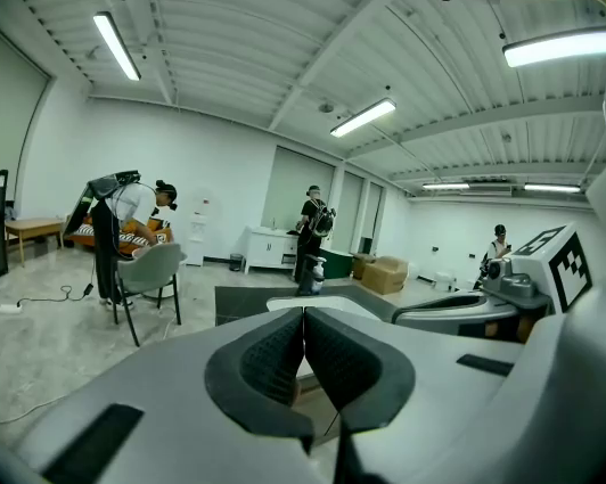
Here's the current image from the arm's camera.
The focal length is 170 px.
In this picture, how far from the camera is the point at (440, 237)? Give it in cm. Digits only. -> 418.5
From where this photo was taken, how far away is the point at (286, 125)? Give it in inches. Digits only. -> 122.0
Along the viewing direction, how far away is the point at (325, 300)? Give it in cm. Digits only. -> 83.8
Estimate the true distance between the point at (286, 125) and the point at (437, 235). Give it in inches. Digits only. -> 194.2
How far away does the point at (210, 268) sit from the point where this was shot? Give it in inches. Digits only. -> 110.7
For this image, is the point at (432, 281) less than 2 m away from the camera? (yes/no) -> No.
